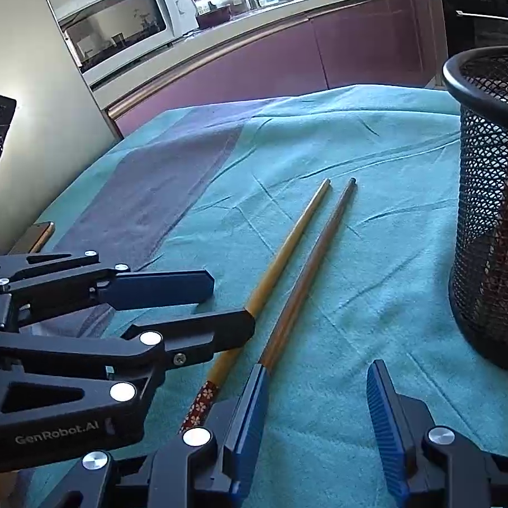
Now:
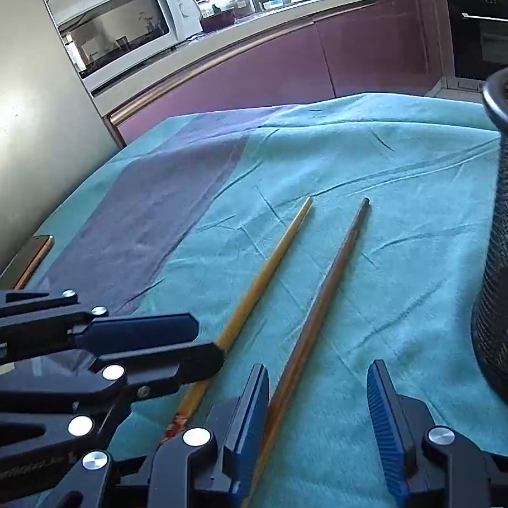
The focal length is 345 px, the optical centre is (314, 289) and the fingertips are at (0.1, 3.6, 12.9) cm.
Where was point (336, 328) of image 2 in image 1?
[322, 291]
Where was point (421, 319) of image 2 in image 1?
[402, 282]
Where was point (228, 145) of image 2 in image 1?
[224, 134]
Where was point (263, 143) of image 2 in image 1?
[257, 131]
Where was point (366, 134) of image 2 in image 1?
[355, 122]
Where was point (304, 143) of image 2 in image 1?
[296, 131]
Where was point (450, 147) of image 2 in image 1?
[433, 132]
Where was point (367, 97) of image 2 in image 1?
[356, 88]
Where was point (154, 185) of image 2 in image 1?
[152, 173]
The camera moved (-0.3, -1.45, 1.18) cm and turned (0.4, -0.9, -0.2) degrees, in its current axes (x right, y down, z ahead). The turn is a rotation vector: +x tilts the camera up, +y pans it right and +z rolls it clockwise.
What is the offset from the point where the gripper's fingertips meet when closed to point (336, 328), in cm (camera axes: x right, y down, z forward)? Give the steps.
In image 1: (322, 291)
Lens distortion: small
Corrected for the turn = (322, 291) rotated by (-0.4, 0.9, 0.2) degrees = (327, 293)
Disparity in y = 293 − 328 = -35 px
Pixels from centre = 293 − 289 = 4 px
Depth = (focal length × move down − pixels from centre × move ahead) ÷ disparity = (345 × (-1.45) − 4 × 1.18) ÷ (-35) = (-500.25 − 4.72) ÷ (-35) = -504.97 ÷ (-35) = 14.4 cm
Right of the camera = (x − centre x) × depth ÷ focal length = (336 − 314) × 14.4 ÷ 345 = 0.9 cm
Down from the camera = (y − centre y) × depth ÷ focal length = (328 − 289) × 14.4 ÷ 345 = 1.6 cm
Offset = (right, down, depth) − fingertips = (0.9, 1.6, 14.4) − (0.1, 3.6, 12.9) = (0.8, -2.0, 1.5) cm
If I closed now, would that point be between the fingertips? no
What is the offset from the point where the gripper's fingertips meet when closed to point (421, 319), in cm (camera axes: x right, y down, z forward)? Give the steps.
In image 1: (402, 282)
Lens distortion: small
Corrected for the turn = (402, 282) rotated by (-0.4, 0.9, 0.2) degrees = (408, 285)
Disparity in y = 285 − 319 = -34 px
Pixels from centre = 285 − 289 = -4 px
Depth = (focal length × move down − pixels from centre × move ahead) ÷ disparity = (345 × (-1.45) − (-4) × 1.18) ÷ (-34) = (-500.25 − (-4.72)) ÷ (-34) = -495.53 ÷ (-34) = 14.6 cm
Right of the camera ≈ 4.7 cm
Down from the camera ≈ 1.3 cm
Offset = (right, down, depth) − fingertips = (4.7, 1.3, 14.6) − (0.1, 3.6, 12.9) = (4.6, -2.3, 1.7) cm
If I closed now, would that point be between the fingertips? no
